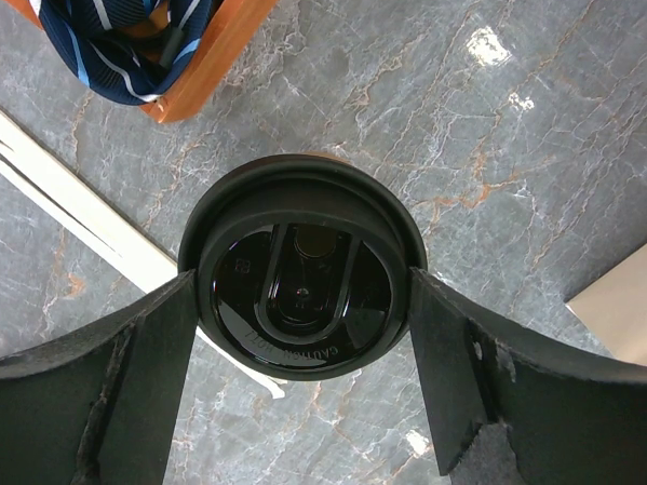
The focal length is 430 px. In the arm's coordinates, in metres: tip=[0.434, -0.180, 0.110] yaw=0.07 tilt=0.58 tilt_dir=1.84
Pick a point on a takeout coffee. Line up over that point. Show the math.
Takeout coffee: pixel (302, 291)
Where the gripper would land: (303, 280)
Gap right in the image ≈ 0.001 m
Gap up in the image ≈ -0.004 m
Image right, in the arm's axes = (cos(yaw), sin(yaw)) = (cos(0.07), sin(0.07)) = (0.998, 0.070)
Image up, in the arm's axes = (-sin(yaw), cos(yaw)) = (-0.070, 0.998)
Move = gap right · image right + gap up · image up = 0.001 · (0.998, 0.070) + (-0.004) · (-0.070, 0.998) = (0.001, -0.004) m
New position = tip + move = (0.434, -0.180) + (0.001, -0.004) = (0.435, -0.184) m
Distance to move = √(0.001² + (-0.004)²) = 0.004 m
Lined up already (within 0.02 m)? 0.004 < 0.02, so yes
